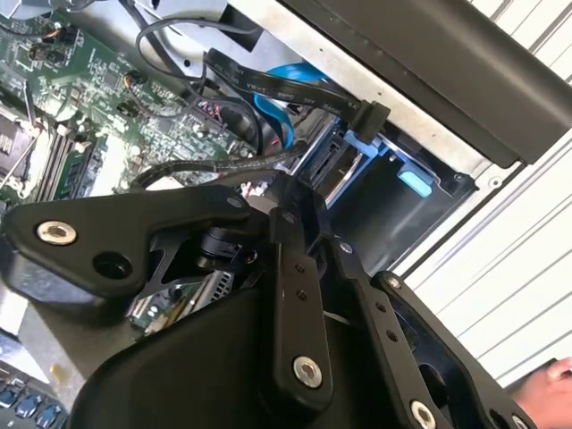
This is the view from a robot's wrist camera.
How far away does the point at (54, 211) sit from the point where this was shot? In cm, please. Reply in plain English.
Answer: Roughly 7.7 centimetres.
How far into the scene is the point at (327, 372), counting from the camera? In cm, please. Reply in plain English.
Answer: Its depth is about 6.9 centimetres.
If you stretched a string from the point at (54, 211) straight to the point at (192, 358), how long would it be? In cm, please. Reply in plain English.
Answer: About 4.4 centimetres, straight-line.
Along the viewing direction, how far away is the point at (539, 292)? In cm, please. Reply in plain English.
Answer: 34.8 centimetres from the camera.
